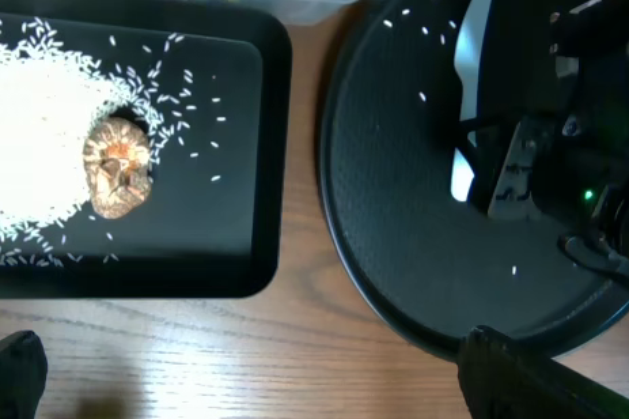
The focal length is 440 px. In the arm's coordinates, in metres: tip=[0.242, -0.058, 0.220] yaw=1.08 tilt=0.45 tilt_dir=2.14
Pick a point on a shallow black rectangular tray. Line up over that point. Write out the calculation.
Shallow black rectangular tray: at (197, 241)
Where the gripper would land: (179, 220)
Error right in the picture ≈ 0.014 m
Error up in the picture ≈ -0.015 m
Picture right, in the arm's axes = (cos(yaw), sin(yaw)) = (cos(1.08), sin(1.08)) = (0.471, 0.882)
Picture up, in the arm's axes = (-sin(yaw), cos(yaw)) = (-0.882, 0.471)
Move = error right * picture right + error up * picture up = 0.014 * (0.471, 0.882) + (-0.015) * (-0.882, 0.471) = (0.020, 0.005) m
Target = tip + move = (0.242, -0.058) + (0.020, 0.005) = (0.262, -0.053) m
Length of the move = sqrt(0.020^2 + 0.005^2) = 0.021 m
Lined up before moving (within 0.02 m)? 0.021 >= 0.02, so no
